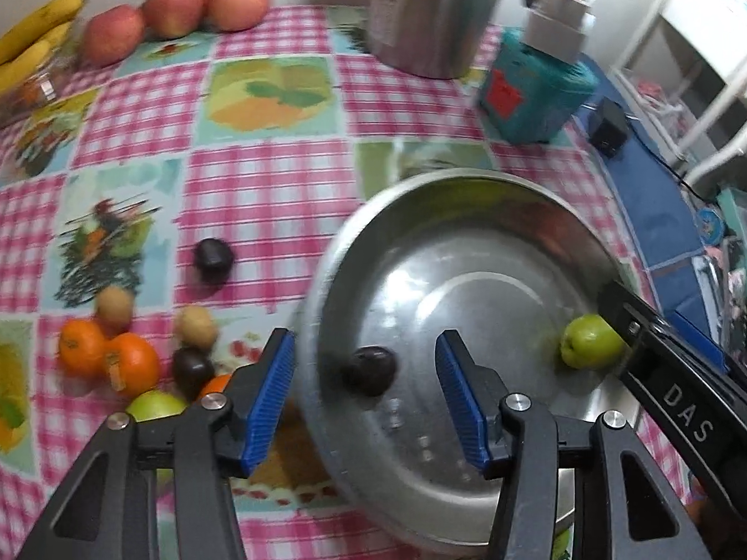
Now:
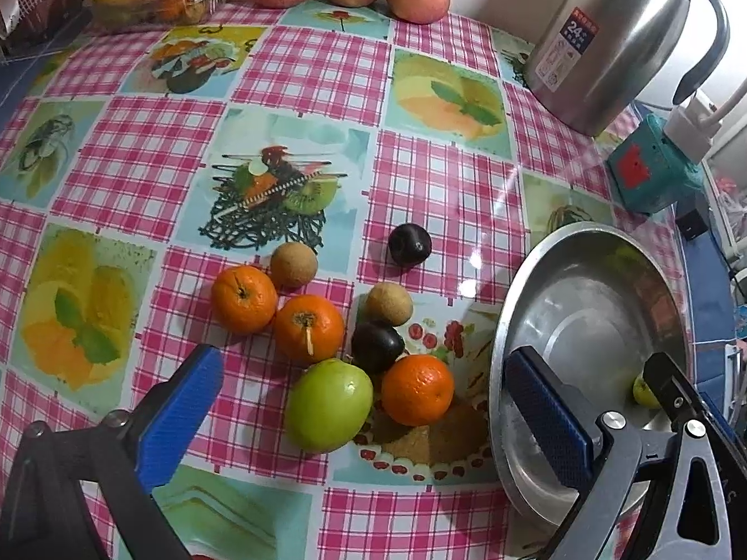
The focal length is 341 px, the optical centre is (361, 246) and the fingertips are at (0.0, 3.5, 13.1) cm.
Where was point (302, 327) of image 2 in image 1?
[110, 366]
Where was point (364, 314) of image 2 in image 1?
[185, 341]
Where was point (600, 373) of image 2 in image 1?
[507, 344]
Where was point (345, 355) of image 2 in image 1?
[168, 384]
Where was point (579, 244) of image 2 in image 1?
[422, 202]
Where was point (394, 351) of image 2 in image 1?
[201, 374]
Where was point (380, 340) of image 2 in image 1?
[186, 366]
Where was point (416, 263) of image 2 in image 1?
[224, 277]
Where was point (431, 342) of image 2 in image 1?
[256, 357]
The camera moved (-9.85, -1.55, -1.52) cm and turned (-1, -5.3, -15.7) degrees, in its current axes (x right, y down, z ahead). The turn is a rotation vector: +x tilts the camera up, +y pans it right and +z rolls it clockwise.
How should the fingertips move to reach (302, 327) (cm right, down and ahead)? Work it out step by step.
Match in image 1: (110, 366)
Lens distortion: too large to triangulate
Depth ≈ 16.1 cm
Right of the camera = (x − centre x) × depth / focal length = (302 − 361) × 16.1 / 341 = -2.8 cm
Down from the camera = (y − centre y) × depth / focal length = (327 − 246) × 16.1 / 341 = 3.8 cm
Offset = (right, down, depth) − fingertips = (-2.8, 3.8, 16.1) − (0.0, 3.5, 13.1) = (-2.8, 0.3, 3.0) cm
Between the fingers? no
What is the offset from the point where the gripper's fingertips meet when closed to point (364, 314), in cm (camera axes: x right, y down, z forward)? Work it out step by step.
Match in image 1: (185, 341)
Lens distortion: too large to triangulate
Depth ≈ 19.9 cm
Right of the camera = (x − centre x) × depth / focal length = (364 − 361) × 19.9 / 341 = 0.2 cm
Down from the camera = (y − centre y) × depth / focal length = (314 − 246) × 19.9 / 341 = 4.0 cm
Offset = (right, down, depth) − fingertips = (0.2, 4.0, 19.9) − (0.0, 3.5, 13.1) = (0.2, 0.5, 6.8) cm
Between the fingers? no
